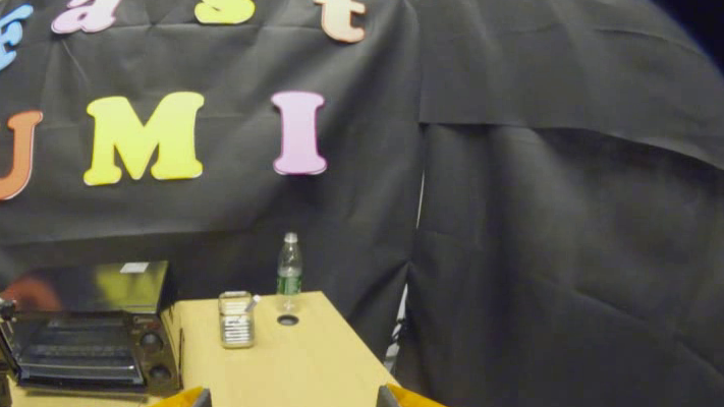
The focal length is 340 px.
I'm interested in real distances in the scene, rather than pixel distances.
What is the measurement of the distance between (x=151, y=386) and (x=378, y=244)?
2.957 feet

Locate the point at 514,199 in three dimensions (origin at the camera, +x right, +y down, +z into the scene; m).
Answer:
(0.446, -0.032, 0.879)

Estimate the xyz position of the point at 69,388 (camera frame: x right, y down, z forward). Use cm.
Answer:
(-47.3, 32.5, 28.4)

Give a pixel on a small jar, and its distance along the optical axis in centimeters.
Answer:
[236,317], 58.2 centimeters

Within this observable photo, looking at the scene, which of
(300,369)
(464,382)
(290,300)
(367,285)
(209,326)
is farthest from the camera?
(367,285)

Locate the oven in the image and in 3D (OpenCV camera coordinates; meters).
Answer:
(87, 336), at (-0.508, 0.261, 0.397)

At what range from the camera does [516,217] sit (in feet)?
2.85

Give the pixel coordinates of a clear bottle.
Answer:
[288,271]

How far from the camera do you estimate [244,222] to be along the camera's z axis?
3.008 ft

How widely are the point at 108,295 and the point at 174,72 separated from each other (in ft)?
2.54

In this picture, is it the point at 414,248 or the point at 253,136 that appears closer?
the point at 253,136

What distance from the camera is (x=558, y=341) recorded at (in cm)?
68.3

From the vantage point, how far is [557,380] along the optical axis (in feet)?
2.11

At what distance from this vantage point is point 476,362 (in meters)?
0.88

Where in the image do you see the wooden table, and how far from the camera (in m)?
[290,402], 0.425 m

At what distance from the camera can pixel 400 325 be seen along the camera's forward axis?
1224mm

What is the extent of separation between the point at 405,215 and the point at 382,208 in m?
0.11

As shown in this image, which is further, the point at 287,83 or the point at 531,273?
the point at 287,83

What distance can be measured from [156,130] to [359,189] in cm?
69.1

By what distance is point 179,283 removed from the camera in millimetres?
812

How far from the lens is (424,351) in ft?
3.54
